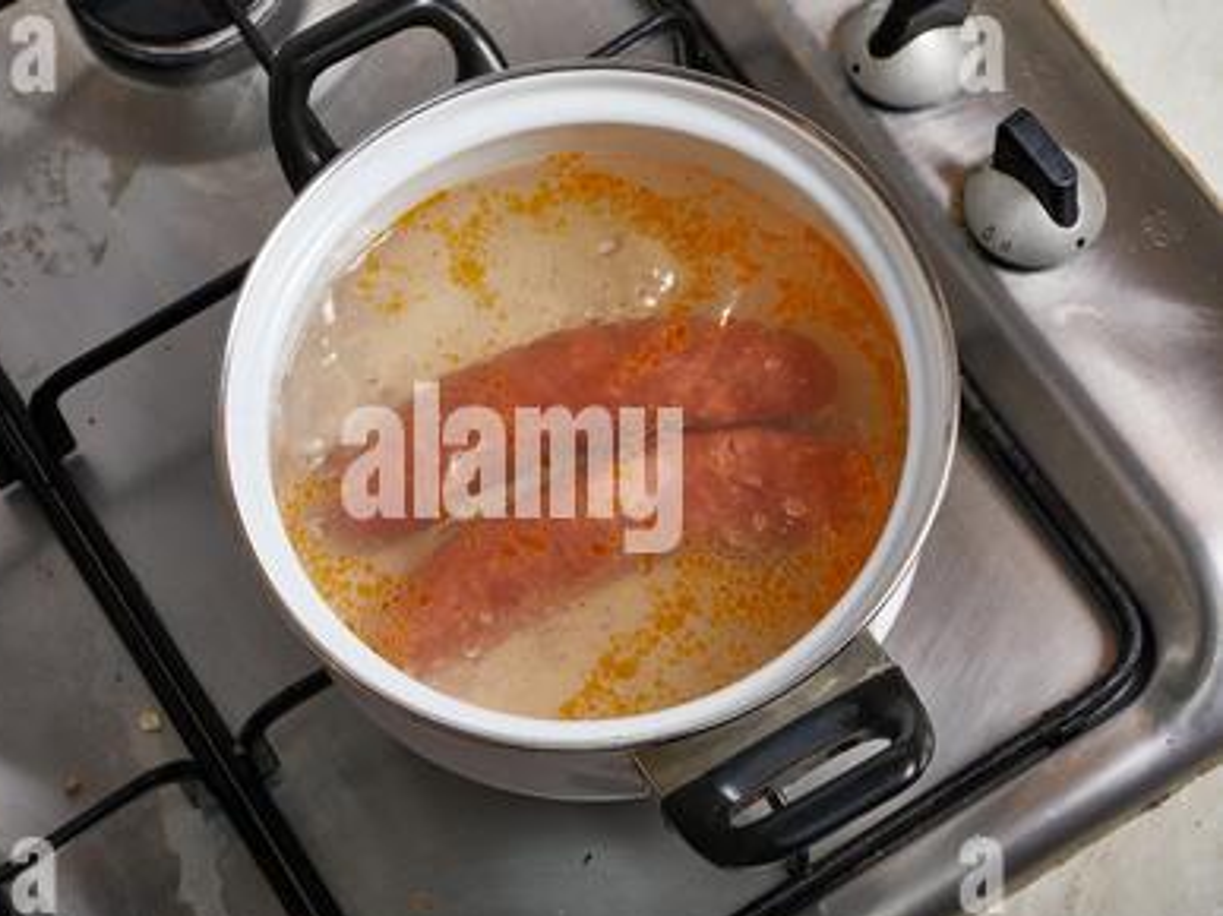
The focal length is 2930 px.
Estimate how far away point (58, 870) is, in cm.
88.0
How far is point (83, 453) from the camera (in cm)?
91.2
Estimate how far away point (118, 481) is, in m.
0.910
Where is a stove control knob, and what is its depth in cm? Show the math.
Position in the image: (1034, 197)
Edges: (1006, 121), (1060, 263)
Apparent span = sqrt((1060 - 1006)^2 + (263 - 121)^2) = 152 px
Physical span: about 4.5 cm
Distance from the camera = focal length * physical span / apparent span = 2930 * 4.5 / 152 = 86.7 cm
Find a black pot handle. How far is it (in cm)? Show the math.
Position in the image: (794, 753)
Edges: (687, 841), (924, 712)
Apparent span = sqrt((924 - 687)^2 + (841 - 712)^2) = 270 px
Physical span: about 7.3 cm
Distance from the camera = focal length * physical span / apparent span = 2930 * 7.3 / 270 = 79.2 cm
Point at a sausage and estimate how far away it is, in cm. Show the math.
Position in the image: (630, 380)
Edges: (333, 462), (820, 349)
Apparent span = sqrt((820 - 333)^2 + (462 - 349)^2) = 500 px
Physical span: about 14.6 cm
Distance from the camera = focal length * physical span / apparent span = 2930 * 14.6 / 500 = 85.6 cm
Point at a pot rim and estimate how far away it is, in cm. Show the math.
Position in the image: (842, 213)
Edges: (222, 472), (949, 320)
Apparent span = sqrt((949 - 222)^2 + (472 - 320)^2) = 743 px
Physical span: about 20.9 cm
Distance from the camera = focal length * physical span / apparent span = 2930 * 20.9 / 743 = 82.4 cm
